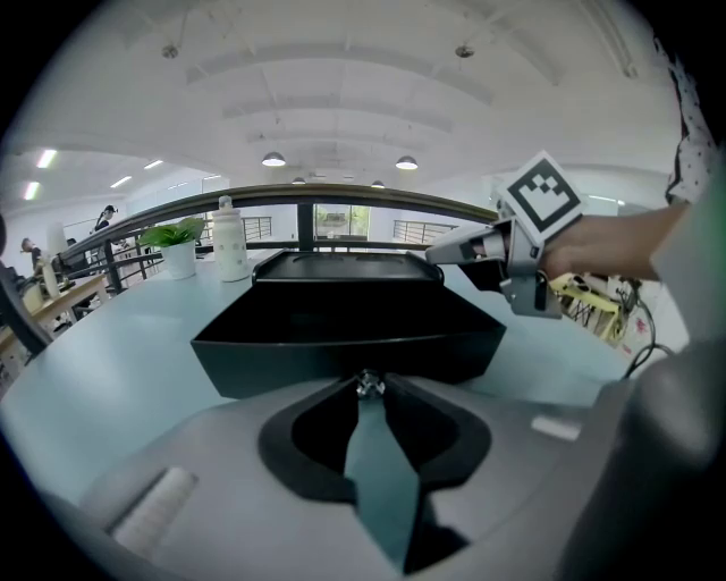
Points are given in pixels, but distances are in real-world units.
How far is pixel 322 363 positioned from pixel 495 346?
150 mm

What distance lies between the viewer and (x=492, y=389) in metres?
0.139

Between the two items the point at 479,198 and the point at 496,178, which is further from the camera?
the point at 479,198

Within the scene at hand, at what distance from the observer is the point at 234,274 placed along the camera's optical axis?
33.3 cm

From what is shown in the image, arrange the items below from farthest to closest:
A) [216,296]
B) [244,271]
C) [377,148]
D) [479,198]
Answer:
[377,148], [479,198], [244,271], [216,296]

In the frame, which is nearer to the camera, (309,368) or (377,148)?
(309,368)

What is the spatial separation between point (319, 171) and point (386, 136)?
93.91 inches

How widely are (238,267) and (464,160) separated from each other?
17.419 feet

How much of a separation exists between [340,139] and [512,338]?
5.865 m

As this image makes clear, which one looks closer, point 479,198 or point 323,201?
point 323,201

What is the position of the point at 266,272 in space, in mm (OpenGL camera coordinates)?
(-128, 22, -196)

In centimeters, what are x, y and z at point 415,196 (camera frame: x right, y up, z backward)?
(21.2, 41.4, -69.0)

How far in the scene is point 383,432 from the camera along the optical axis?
0.353ft

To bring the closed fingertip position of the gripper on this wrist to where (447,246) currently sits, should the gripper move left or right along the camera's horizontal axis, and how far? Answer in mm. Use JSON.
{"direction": "right", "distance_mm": 89}

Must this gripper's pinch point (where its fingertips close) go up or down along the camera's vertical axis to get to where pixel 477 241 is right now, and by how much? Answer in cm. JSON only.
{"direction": "up", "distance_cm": 10.8}

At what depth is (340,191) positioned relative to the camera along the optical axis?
0.619 metres

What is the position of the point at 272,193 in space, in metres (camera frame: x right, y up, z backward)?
(-0.371, 0.378, -0.566)

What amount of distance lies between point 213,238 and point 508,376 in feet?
1.860

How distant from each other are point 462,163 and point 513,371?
5.294m

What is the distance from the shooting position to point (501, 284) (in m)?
0.172

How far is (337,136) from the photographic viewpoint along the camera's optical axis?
3813mm

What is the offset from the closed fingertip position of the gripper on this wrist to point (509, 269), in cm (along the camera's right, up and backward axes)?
(13.8, 7.5, -3.7)

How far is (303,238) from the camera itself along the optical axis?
66.0cm

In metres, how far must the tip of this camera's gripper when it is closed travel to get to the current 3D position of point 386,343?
0.018

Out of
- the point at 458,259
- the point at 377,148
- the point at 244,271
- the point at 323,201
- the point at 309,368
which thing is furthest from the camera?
the point at 377,148

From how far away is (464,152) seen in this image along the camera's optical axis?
3.346 meters

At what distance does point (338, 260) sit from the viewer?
0.254m
